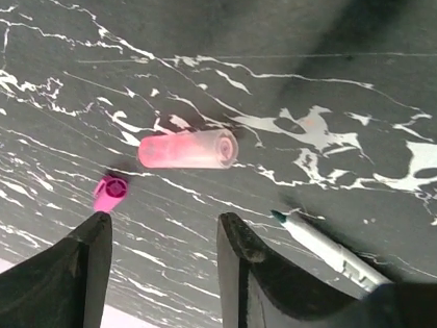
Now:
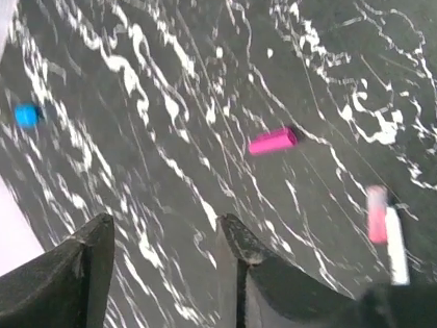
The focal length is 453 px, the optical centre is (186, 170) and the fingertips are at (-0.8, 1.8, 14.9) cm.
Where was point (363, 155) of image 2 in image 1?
[197, 174]
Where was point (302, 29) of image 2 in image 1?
out of view
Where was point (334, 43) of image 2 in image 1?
[26, 71]
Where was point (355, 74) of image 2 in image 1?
[84, 95]
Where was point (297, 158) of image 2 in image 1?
[148, 197]
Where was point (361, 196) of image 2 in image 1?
[240, 212]
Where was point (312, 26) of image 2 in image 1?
out of view
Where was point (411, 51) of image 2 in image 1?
[97, 37]
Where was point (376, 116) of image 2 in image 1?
[158, 130]
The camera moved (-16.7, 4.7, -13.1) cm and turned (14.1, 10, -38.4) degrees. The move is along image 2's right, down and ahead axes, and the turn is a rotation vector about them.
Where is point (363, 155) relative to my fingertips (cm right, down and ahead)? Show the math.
Match in image 1: (197, 174)
Lens distortion: small
Without the rotation = (197, 174) rotated by (-14.1, -10, 38.4) degrees = (80, 260)
Shift in x = 80 - 363 = -283 px
Pixels from centre = 80 - 186 = -106 px
Depth = (focal length × move right - pixels from centre × move ahead) / shift = (453 × (-16.7) - (-106) × (-13.1)) / (-283) = (-7565.1 - 1388.6) / (-283) = -8953.7 / (-283) = 31.6 cm
Right of the camera = (x - centre x) × depth / focal length = (363 - 186) × 31.6 / 453 = 12.3 cm
Down from the camera = (y - centre y) × depth / focal length = (155 - 170) × 31.6 / 453 = -1.0 cm
From the fingertips = (right, down, depth) - fingertips = (12.3, -1.0, 31.6) - (-0.8, 1.8, 14.9) = (13.1, -2.8, 16.7) cm
Between the fingers? no
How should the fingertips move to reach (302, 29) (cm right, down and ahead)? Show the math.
Match in image 1: out of view, so can't triangulate
Depth ≈ 31.7 cm
Right of the camera = (x - centre x) × depth / focal length = (302 - 186) × 31.7 / 453 = 8.1 cm
Down from the camera = (y - centre y) × depth / focal length = (29 - 170) × 31.7 / 453 = -9.9 cm
From the fingertips = (right, down, depth) - fingertips = (8.1, -9.9, 31.7) - (-0.8, 1.8, 14.9) = (8.9, -11.7, 16.8) cm
Between the fingers? no
